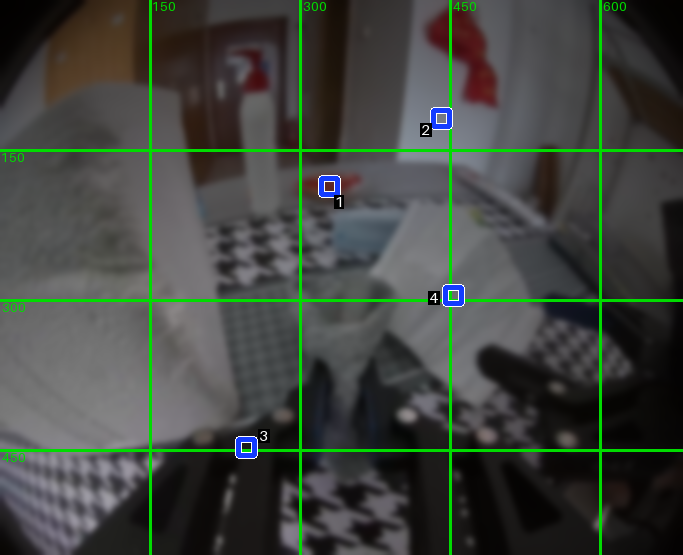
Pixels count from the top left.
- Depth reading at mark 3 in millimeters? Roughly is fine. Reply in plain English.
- Its depth is about 62 millimetres.
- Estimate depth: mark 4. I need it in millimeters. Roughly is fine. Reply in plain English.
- Mark 4 sits about 167 millimetres away.
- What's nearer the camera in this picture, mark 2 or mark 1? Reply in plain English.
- mark 1
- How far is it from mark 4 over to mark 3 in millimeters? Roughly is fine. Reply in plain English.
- The distance is about 152 millimetres.
